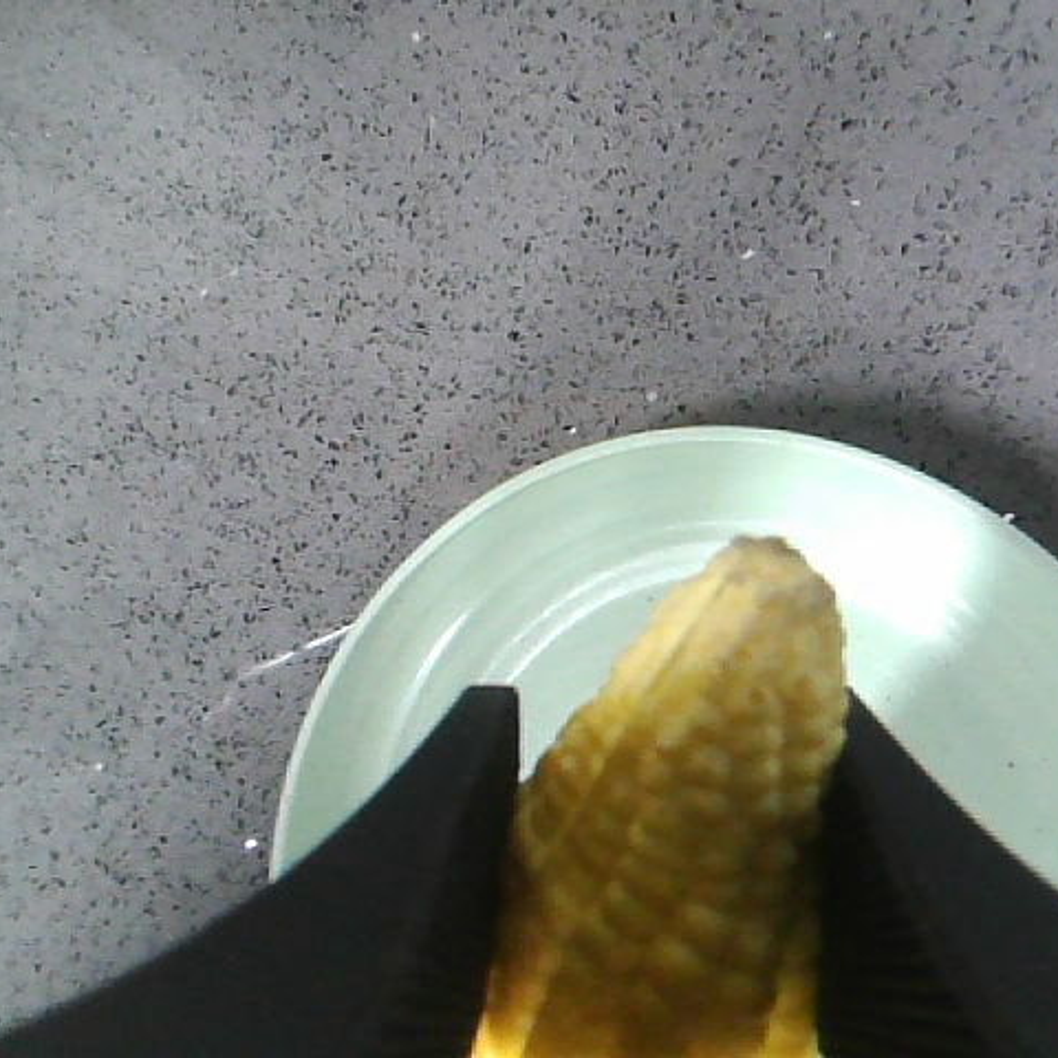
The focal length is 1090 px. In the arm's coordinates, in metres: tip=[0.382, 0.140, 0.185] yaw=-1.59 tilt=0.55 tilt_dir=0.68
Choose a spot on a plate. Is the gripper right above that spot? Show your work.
Plate: pixel (988, 660)
Spot straight below the gripper: (664, 765)
Offset right in the image ~ 0.028 m
Offset up in the image ~ 0.004 m
Image right, in the arm's axes = (cos(yaw), sin(yaw)) = (cos(-1.59), sin(-1.59)) = (-0.019, -1.000)
Image up, in the arm's axes = (-sin(yaw), cos(yaw)) = (1.000, -0.019)
Move = offset right * image right + offset up * image up = 0.028 * (-0.019, -1.000) + 0.004 * (1.000, -0.019) = (0.003, -0.028) m
Target = tip + move = (0.382, 0.140) + (0.003, -0.028) = (0.385, 0.112) m
Distance to move = sqrt(0.003**2 + (-0.028)**2) = 0.028 m
Lined up (within 0.02 m)? 0.028 >= 0.02, so no
